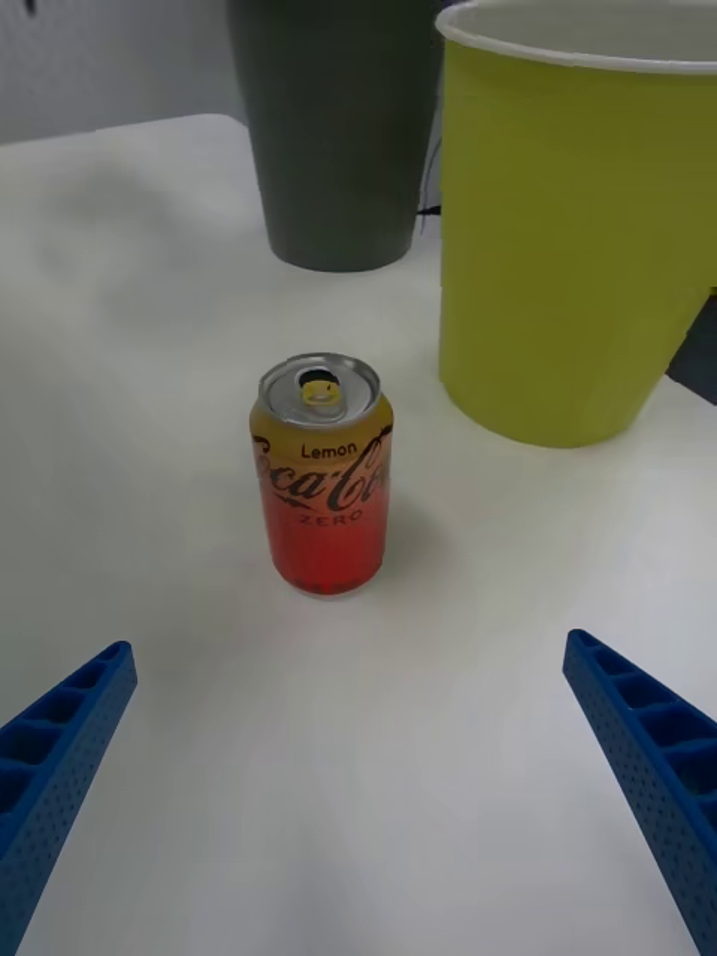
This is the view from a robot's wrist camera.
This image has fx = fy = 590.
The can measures 6.2 cm across.
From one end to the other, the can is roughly 12.9 cm.
